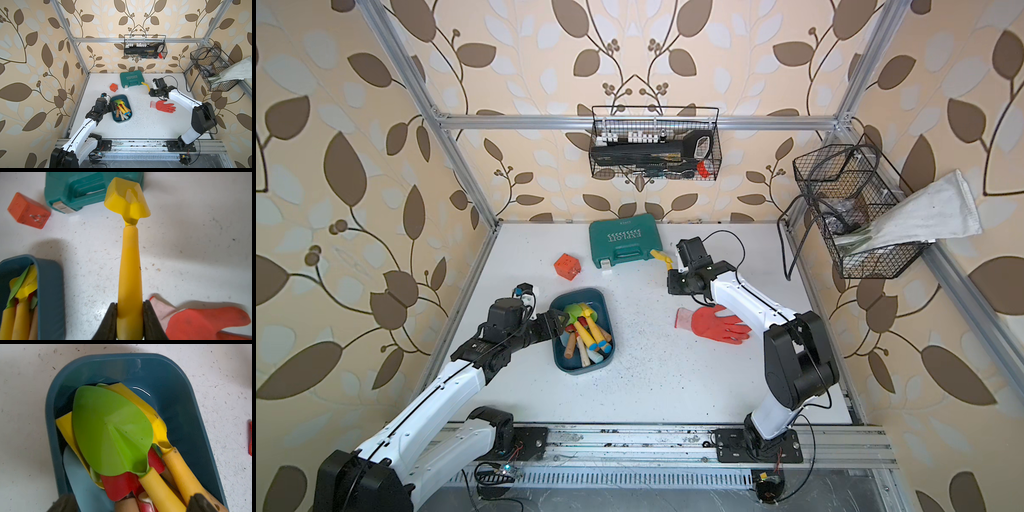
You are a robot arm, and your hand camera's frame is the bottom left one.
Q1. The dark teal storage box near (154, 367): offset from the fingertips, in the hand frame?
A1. right 27 mm, up 30 mm and forward 154 mm

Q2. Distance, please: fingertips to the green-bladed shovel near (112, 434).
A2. 70 mm

